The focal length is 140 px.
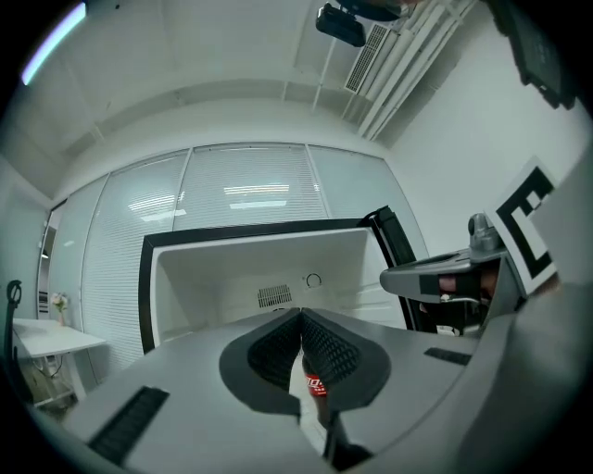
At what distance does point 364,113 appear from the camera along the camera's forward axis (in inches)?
60.91

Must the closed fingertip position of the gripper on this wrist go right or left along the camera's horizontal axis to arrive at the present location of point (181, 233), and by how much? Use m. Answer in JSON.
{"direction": "left", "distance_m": 0.173}

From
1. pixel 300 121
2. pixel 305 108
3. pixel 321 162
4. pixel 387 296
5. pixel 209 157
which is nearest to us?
pixel 387 296

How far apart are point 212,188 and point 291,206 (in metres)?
0.604

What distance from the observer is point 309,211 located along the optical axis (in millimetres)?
1001

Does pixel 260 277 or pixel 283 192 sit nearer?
pixel 260 277

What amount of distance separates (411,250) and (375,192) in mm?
1263

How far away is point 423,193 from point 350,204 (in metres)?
1.191

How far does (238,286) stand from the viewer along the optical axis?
339 millimetres

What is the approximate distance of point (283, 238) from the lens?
0.206 metres

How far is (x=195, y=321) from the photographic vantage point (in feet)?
0.658

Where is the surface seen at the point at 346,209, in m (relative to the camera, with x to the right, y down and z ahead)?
(0.401, -0.217, 1.083)

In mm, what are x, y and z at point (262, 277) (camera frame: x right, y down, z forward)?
(-95, 112, 366)

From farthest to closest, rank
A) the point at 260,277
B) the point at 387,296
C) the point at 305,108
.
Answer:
the point at 305,108, the point at 260,277, the point at 387,296

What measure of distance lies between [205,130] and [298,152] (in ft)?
3.446

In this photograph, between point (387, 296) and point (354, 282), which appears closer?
point (387, 296)

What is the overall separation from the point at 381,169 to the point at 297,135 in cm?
104.8

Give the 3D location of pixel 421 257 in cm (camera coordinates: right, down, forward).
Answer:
(122.9, 21.5, 111.0)

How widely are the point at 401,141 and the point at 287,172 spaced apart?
70.06 inches

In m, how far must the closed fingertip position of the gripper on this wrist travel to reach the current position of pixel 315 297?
0.304

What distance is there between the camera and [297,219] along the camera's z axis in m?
0.955

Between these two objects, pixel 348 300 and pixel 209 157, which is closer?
pixel 348 300

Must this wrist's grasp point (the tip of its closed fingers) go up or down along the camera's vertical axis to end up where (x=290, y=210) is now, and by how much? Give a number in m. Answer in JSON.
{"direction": "up", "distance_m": 0.236}

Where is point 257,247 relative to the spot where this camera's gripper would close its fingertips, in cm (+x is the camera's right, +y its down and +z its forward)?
(-7.0, -3.6, 9.8)

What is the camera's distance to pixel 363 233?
0.268 metres

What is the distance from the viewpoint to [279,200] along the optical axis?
982mm

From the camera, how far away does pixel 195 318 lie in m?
0.207
